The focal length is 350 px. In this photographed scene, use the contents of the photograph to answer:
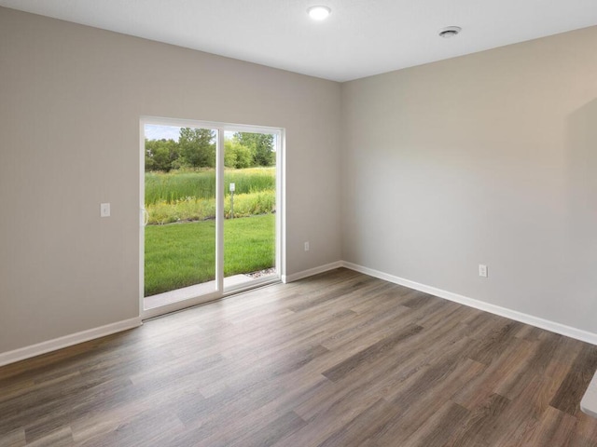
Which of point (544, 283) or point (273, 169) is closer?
point (544, 283)

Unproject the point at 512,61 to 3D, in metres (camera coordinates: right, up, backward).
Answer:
(1.99, 1.50, -3.27)

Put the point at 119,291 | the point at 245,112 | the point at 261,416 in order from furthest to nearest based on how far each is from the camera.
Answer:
the point at 245,112, the point at 119,291, the point at 261,416

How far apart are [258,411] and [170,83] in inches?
115

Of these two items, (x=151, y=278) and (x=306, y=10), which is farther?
(x=151, y=278)

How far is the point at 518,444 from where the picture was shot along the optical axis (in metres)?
1.89

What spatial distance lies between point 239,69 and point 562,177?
3288 millimetres

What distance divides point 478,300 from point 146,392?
10.5 feet

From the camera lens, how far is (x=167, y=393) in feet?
7.59

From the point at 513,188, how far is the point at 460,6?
1720mm

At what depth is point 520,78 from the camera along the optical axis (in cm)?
323

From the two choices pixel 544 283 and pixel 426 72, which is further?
pixel 426 72

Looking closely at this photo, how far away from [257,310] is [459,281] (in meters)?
2.20

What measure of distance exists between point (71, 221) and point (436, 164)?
143 inches

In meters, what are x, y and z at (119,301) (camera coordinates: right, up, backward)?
(-1.63, -0.71, -3.20)

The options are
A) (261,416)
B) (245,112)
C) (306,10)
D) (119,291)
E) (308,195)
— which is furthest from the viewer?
(308,195)

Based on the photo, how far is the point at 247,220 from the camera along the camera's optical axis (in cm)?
421

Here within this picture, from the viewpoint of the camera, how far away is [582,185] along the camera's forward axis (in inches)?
116

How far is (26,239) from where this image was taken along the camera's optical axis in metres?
2.71

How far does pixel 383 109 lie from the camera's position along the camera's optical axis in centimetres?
441

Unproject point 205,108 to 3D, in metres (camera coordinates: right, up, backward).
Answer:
(-0.95, 1.18, -3.59)

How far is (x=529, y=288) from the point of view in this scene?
3.32 m

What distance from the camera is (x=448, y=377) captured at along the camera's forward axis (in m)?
2.50
